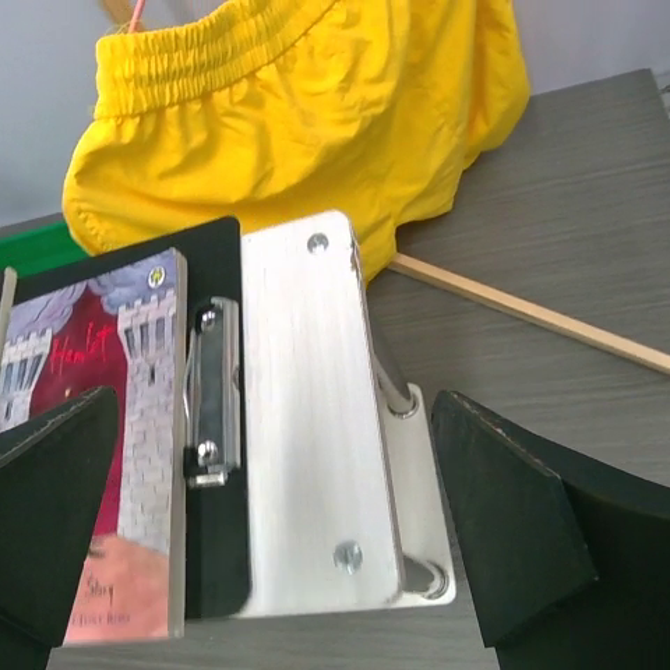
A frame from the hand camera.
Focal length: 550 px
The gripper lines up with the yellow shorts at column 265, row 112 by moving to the left.
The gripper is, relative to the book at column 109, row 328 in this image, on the right.
